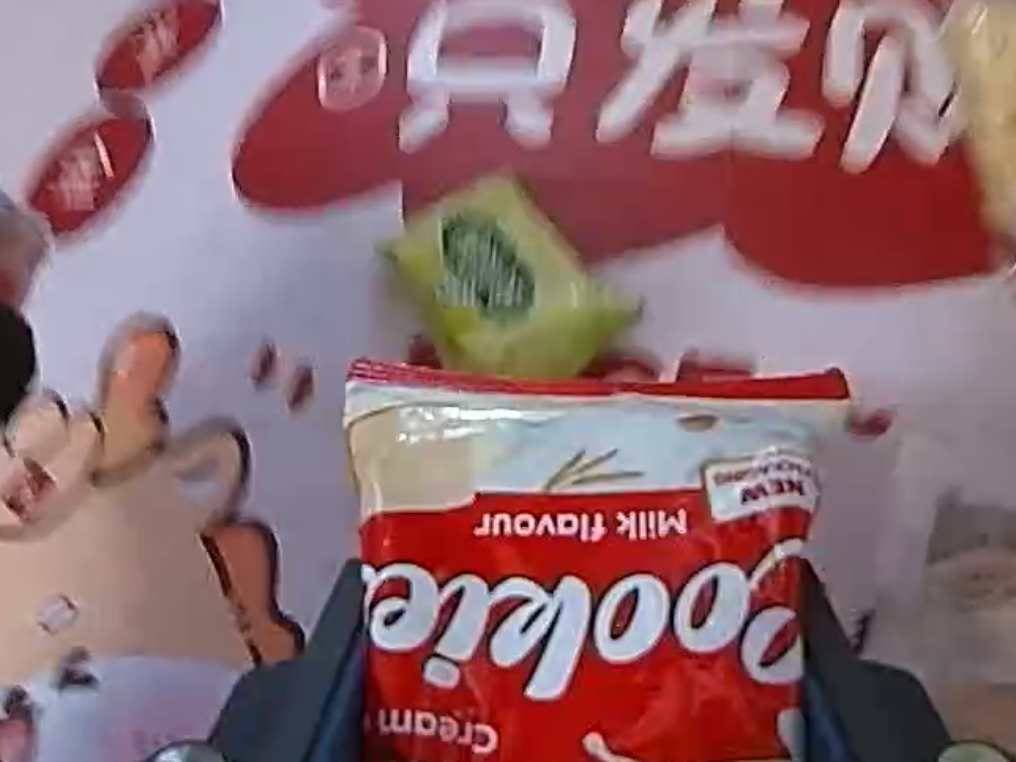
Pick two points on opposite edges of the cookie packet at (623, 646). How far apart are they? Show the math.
Actual size ≈ 4.7 cm
Edges: (369, 641), (804, 651)
Size in pixels = √((804 − 369)² + (651 − 641)²) = 435 px
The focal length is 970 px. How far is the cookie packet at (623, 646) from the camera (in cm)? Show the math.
Depth = focal length × actual size ÷ size in pixels = 970 × 4.7 ÷ 435 = 10.5 cm
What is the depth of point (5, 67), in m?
0.365
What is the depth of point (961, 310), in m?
0.236
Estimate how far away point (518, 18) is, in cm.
31.9
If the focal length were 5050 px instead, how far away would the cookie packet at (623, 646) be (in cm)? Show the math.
Depth = focal length × actual size ÷ size in pixels = 5050 × 4.7 ÷ 435 = 54.6 cm
